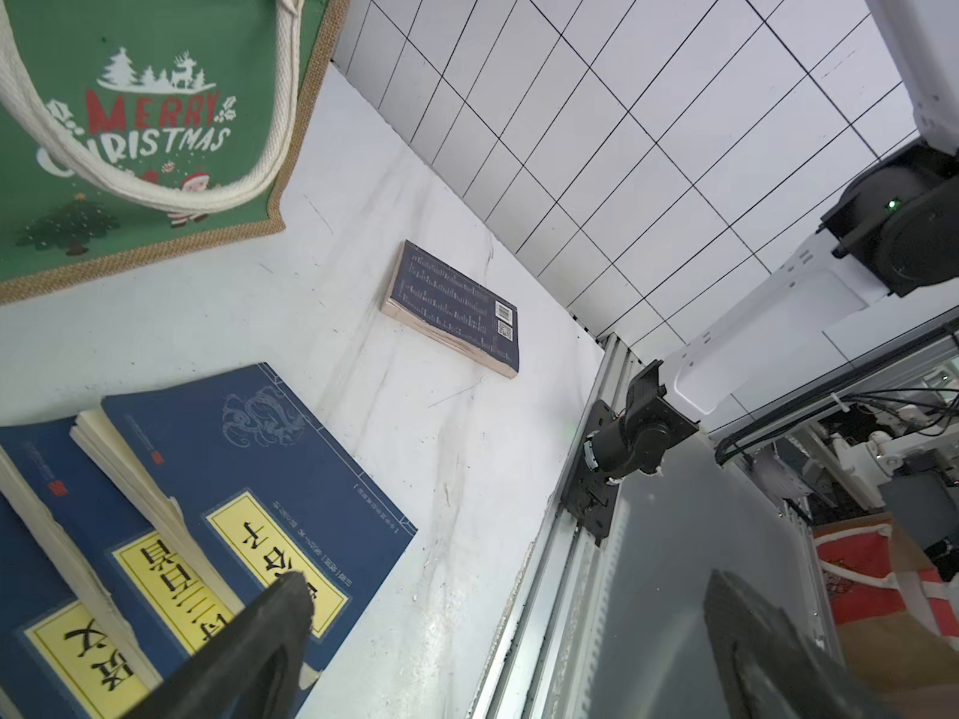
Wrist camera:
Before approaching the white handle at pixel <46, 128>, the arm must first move eight inches left and four inches up.
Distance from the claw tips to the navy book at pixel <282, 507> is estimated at nine inches.
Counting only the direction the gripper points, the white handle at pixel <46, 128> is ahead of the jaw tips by five inches.
